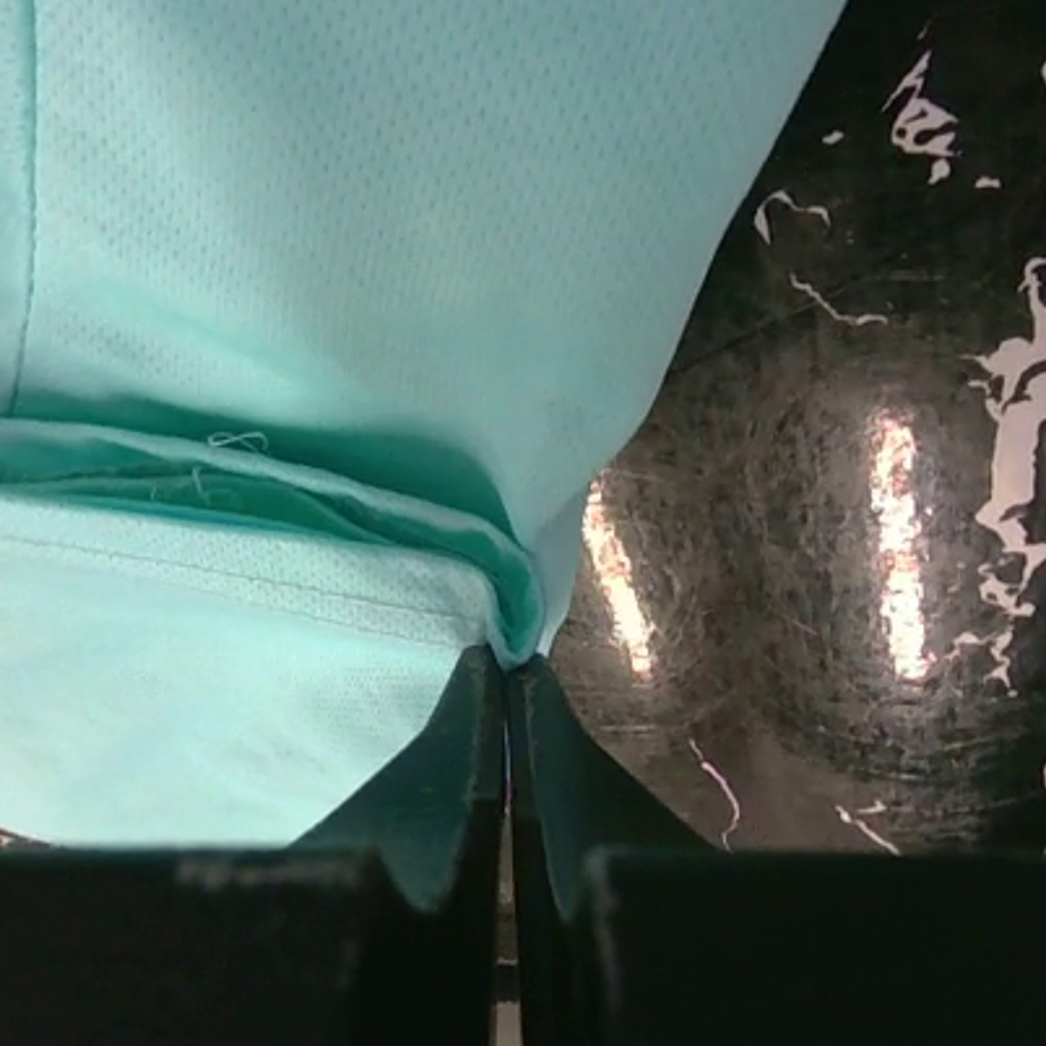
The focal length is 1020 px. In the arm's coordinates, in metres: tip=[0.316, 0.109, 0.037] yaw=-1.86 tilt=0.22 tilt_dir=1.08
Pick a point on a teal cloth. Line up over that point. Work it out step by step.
Teal cloth: pixel (186, 290)
Spot straight below the gripper: (516, 634)
Error right in the picture ≈ -0.044 m
Error up in the picture ≈ 0.050 m
Picture right, in the arm's axes = (cos(yaw), sin(yaw)) = (cos(-1.86), sin(-1.86)) = (-0.285, -0.958)
Picture up, in the arm's axes = (-sin(yaw), cos(yaw)) = (0.958, -0.285)
Move = error right × picture right + error up × picture up = -0.044 × (-0.285, -0.958) + 0.050 × (0.958, -0.285) = (0.060, 0.028) m
Target = tip + move = (0.316, 0.109) + (0.060, 0.028) = (0.376, 0.137) m
Distance to move = √(0.060² + 0.028²) = 0.066 m
Already lined up (within 0.02 m)? 0.066 ≥ 0.02, so no
